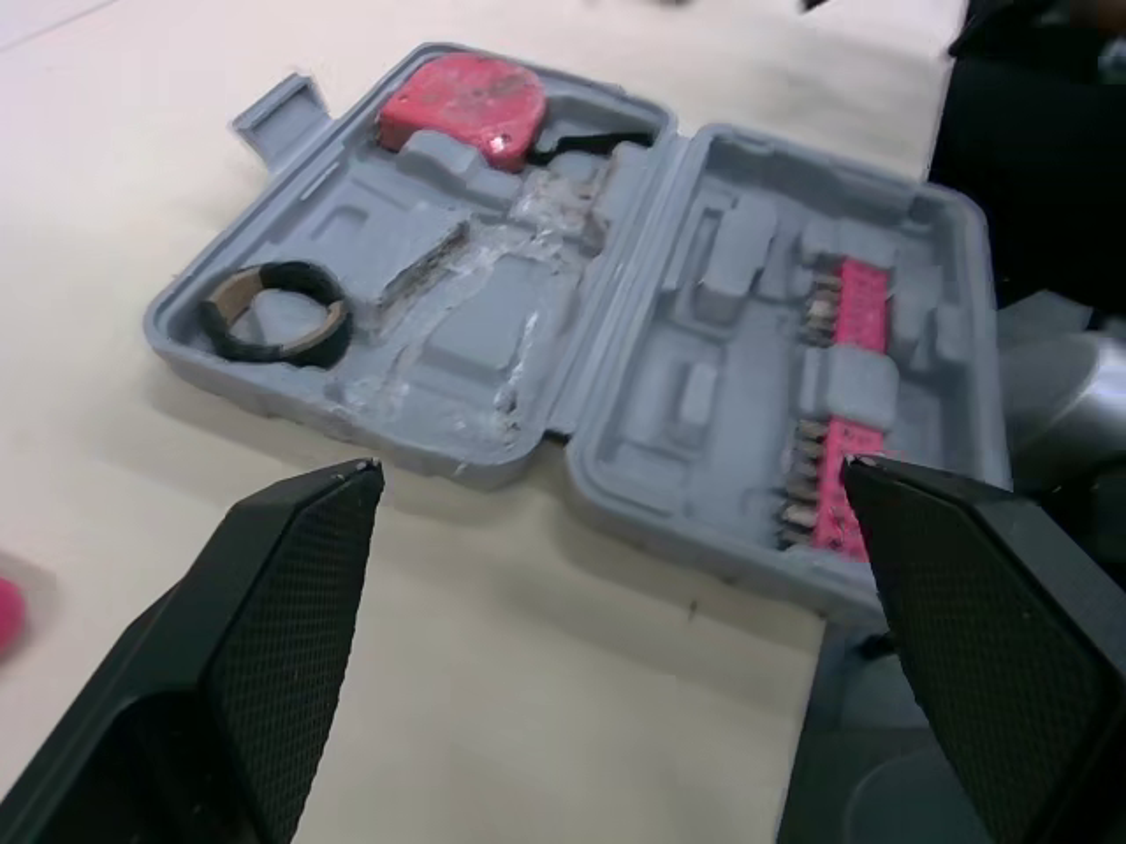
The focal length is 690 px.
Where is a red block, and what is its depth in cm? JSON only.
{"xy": [482, 101], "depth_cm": 27.7}
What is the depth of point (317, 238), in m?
0.24
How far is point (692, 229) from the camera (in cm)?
25.8
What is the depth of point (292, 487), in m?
0.08
